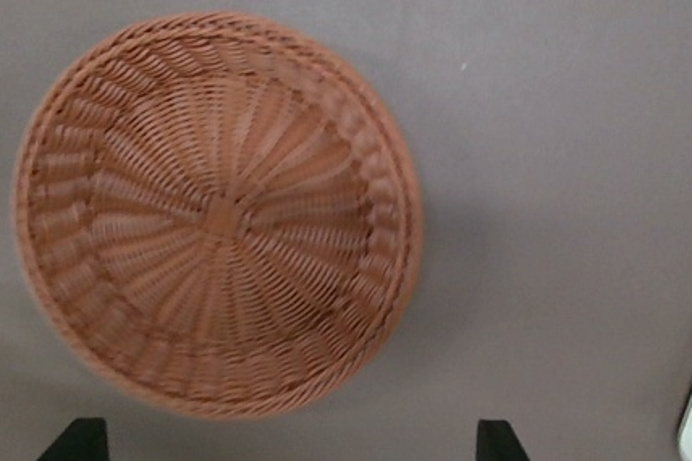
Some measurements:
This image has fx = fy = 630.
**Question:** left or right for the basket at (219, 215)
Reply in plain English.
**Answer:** For alignment with the basket, the direction of travel is left.

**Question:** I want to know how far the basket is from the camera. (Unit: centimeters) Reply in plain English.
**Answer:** The basket appears at a camera distance of 48.5 cm.

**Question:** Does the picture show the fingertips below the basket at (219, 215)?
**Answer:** Yes.

